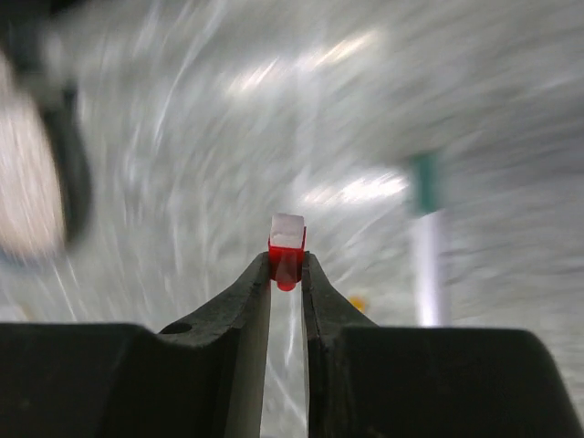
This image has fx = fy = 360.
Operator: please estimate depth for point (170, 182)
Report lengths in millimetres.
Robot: 263 millimetres
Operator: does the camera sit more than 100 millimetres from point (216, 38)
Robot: Yes
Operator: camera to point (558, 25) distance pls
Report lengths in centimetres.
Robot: 14.0 centimetres
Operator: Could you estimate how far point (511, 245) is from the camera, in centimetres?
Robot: 18.2 centimetres
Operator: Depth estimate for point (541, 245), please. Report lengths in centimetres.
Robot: 17.7 centimetres
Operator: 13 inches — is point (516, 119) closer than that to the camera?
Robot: Yes
